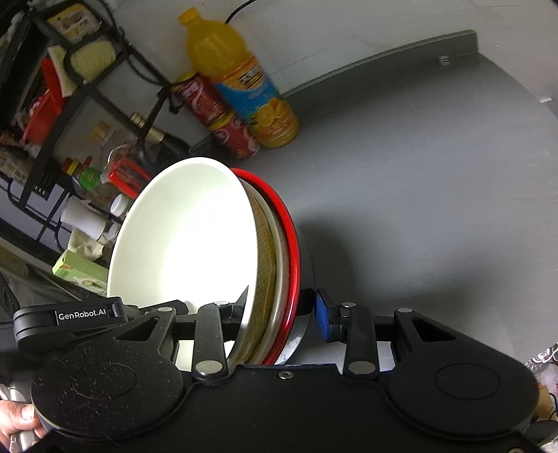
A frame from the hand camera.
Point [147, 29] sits 10.8 inches from the camera.
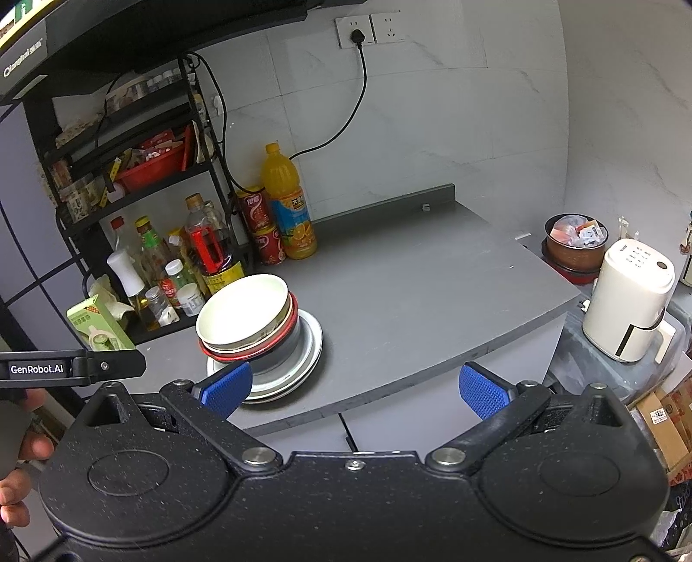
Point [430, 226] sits 29.8 inches from the camera.
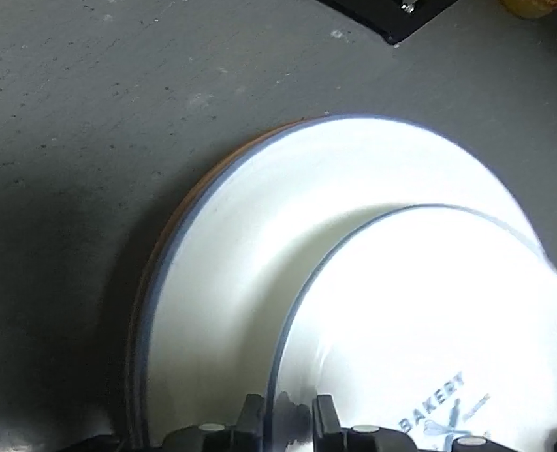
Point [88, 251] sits 6.3 inches from the camera.
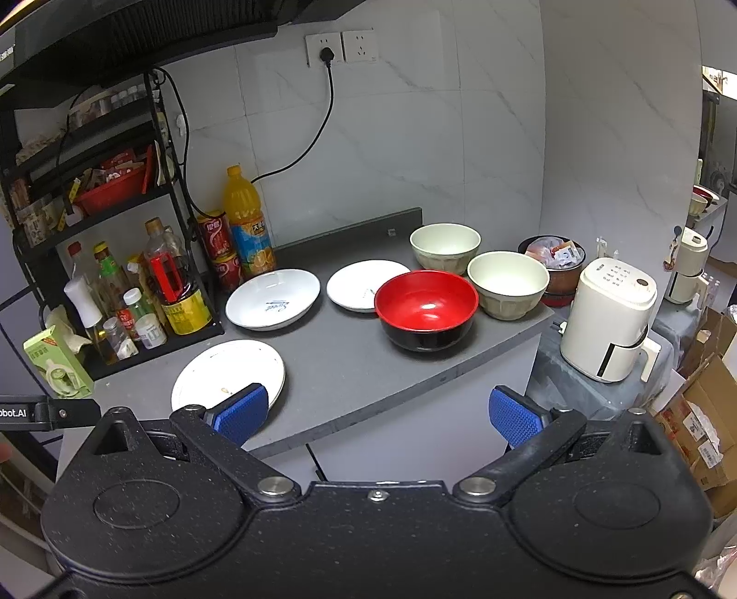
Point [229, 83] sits 21.8 inches from the camera.
